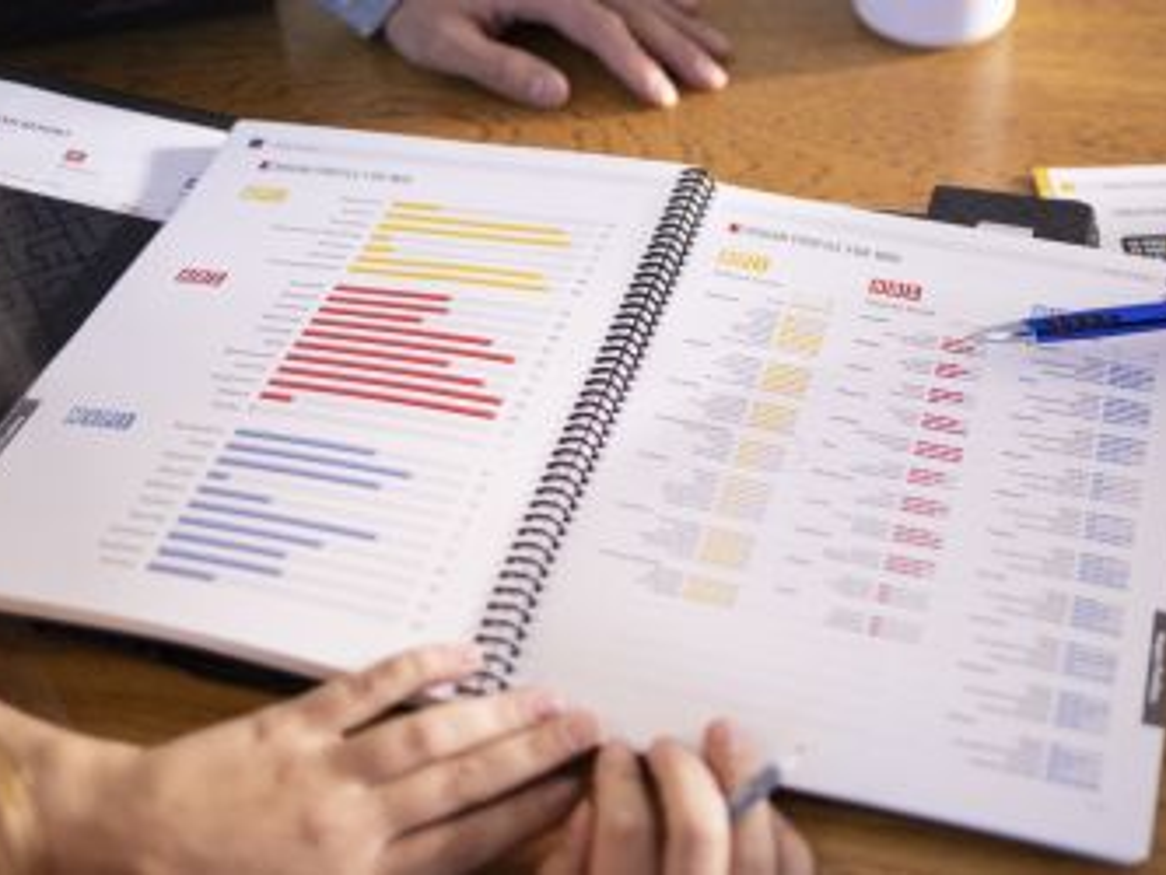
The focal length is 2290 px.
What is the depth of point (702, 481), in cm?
82.2
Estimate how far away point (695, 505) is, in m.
0.815
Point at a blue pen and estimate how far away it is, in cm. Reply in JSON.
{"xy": [1122, 320], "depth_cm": 86.8}
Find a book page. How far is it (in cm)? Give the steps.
Location: (894, 526)
Opposite edges: (656, 351), (1160, 715)
Apparent size = √((1160 − 656)² + (715 − 351)²) = 622 px
Actual size ≈ 22.0 cm
Depth = focal length × actual size / apparent size = 2290 × 22.0 / 622 = 81.0 cm
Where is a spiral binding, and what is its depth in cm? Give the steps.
Location: (583, 435)
Opposite edges: (477, 687), (695, 169)
Apparent size = √((695 − 477)² + (687 − 169)²) = 562 px
Actual size ≈ 20.2 cm
Depth = focal length × actual size / apparent size = 2290 × 20.2 / 562 = 82.3 cm
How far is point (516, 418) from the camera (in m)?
0.834
